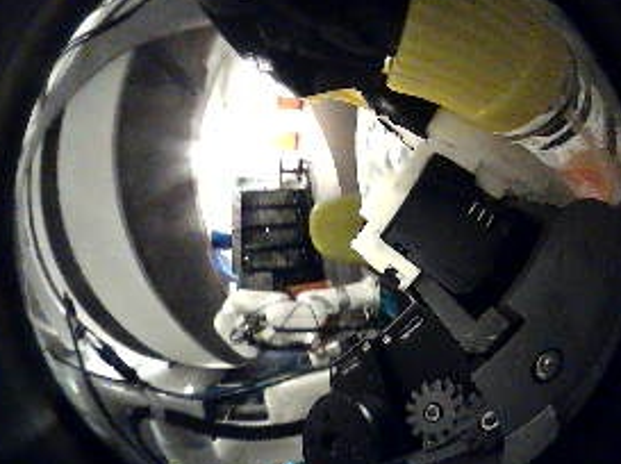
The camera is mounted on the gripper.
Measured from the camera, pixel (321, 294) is 0.66 m away.
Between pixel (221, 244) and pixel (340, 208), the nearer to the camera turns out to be pixel (340, 208).
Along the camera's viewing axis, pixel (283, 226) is 4.06 m out.
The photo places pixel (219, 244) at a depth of 3.60 m.
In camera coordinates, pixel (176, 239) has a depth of 2.02 m.
